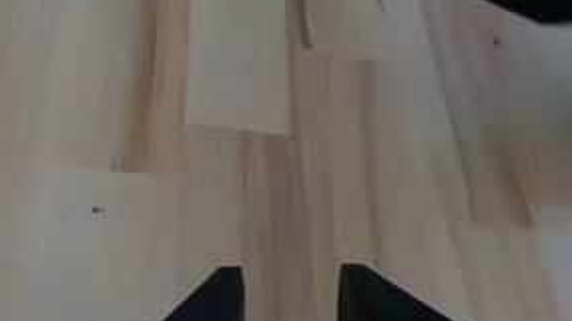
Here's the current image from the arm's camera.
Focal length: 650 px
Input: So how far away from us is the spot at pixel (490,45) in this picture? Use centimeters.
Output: It's about 32.5 cm away.
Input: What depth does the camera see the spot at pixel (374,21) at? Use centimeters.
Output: 31.2 cm from the camera.
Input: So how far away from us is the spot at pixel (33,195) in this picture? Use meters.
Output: It's roughly 0.209 m from the lens.
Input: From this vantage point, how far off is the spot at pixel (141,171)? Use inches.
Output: I'd say 8.9 in.
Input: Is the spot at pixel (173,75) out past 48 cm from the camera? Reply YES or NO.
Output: NO
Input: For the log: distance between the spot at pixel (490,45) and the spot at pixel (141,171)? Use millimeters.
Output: About 188 mm.
